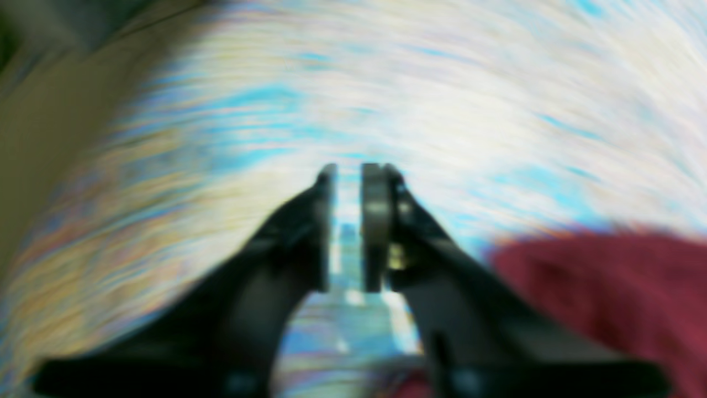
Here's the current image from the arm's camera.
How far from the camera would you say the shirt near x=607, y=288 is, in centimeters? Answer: 19.3
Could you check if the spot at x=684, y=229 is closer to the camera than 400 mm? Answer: Yes
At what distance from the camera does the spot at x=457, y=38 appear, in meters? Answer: 0.293
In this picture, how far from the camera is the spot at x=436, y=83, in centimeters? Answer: 27.6
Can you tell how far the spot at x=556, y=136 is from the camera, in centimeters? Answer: 23.9
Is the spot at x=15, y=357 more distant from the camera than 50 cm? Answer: No
